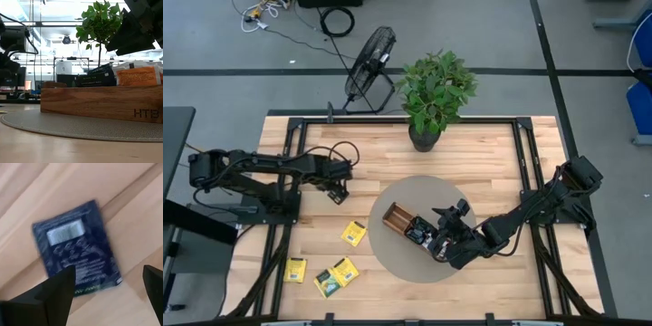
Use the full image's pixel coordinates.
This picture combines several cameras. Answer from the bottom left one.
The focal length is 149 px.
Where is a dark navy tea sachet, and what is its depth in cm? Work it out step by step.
Position in the image: (75, 247)
Edge pixels: (63, 213), (89, 293)
Size in the image = sqrt((89 - 63)^2 + (293 - 213)^2) = 84 px
Actual size: about 7.4 cm
Depth = focal length * actual size / size in the image = 149 * 7.4 / 84 = 13.1 cm
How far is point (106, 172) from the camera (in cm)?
11.5
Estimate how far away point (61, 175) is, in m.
0.120
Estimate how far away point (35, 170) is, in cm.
12.2
